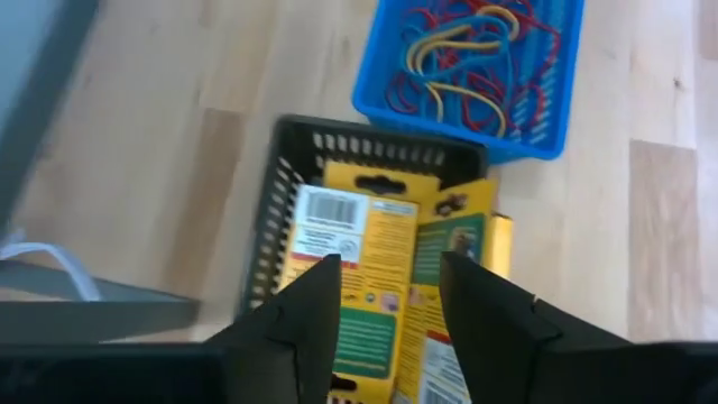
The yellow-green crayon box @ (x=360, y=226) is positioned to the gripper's left.
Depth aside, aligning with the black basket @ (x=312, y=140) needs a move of 4 centimeters left and 2 centimeters up.
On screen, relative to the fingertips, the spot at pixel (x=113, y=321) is lower.
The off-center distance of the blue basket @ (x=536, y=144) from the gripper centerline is 9 centimeters right.
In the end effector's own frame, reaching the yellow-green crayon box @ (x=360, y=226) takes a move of 1 centimeter left, 3 centimeters down and 10 centimeters forward.
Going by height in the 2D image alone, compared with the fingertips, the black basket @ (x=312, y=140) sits higher.
